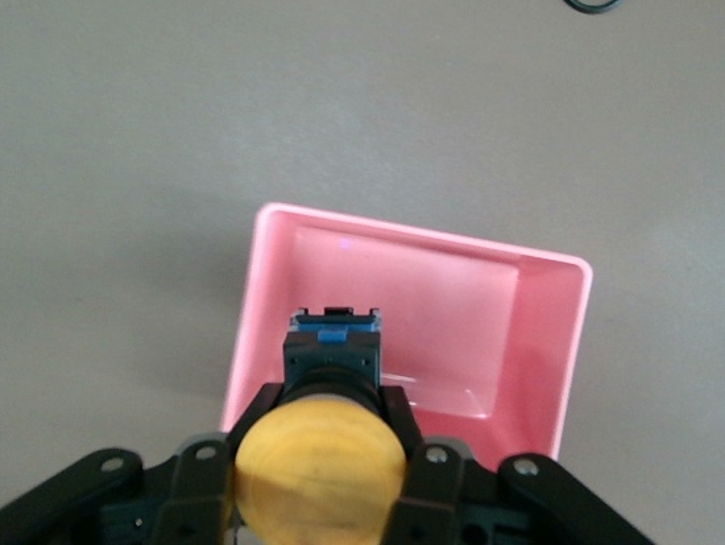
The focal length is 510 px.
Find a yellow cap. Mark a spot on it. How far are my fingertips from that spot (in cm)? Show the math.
Where the fingertips would meet: pixel (336, 416), depth ≈ 16.4 cm
Yellow cap: pixel (320, 462), depth ≈ 10.6 cm
Ahead = object depth - fingertip depth = 10.6 - 16.4 = -5.8 cm
Right of the fingertips ≈ 0.1 cm
Down from the fingertips ≈ -1.1 cm
Distance = √(ahead² + right² + down²) = √((-5.8)² + 0.1² + (-1.1)²) = 5.9 cm
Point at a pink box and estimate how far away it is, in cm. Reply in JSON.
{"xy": [481, 317], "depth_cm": 28.4}
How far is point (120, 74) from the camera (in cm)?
27.8
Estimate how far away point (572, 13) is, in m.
0.285
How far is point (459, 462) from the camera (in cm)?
11.3
